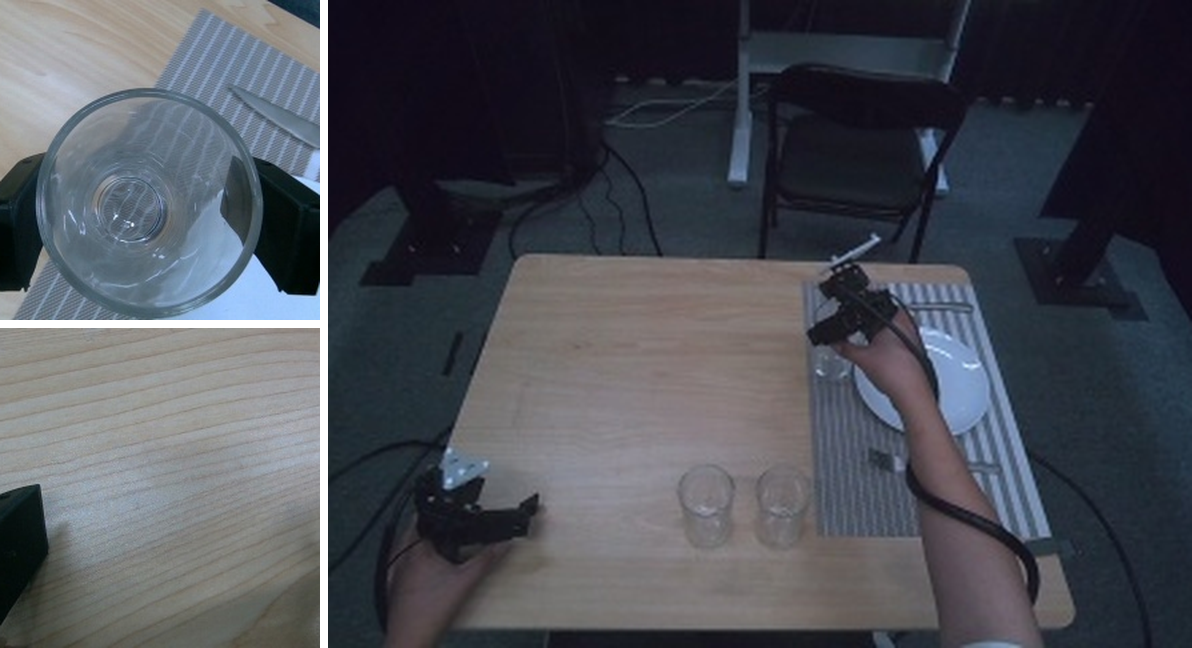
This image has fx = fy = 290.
> Tell me how far into the scene the spot at column 136, row 72 sits, measured from the camera. Give it in centimeters. No need to be exact. Number only.
26
> What's the distance to the spot at column 245, row 56 from the camera position (centimeters)? No need to be exact. Number only.
29
> Tell me which of the spot at column 30, row 30 and the spot at column 241, row 51 sits nearer to the lens.
spot at column 30, row 30
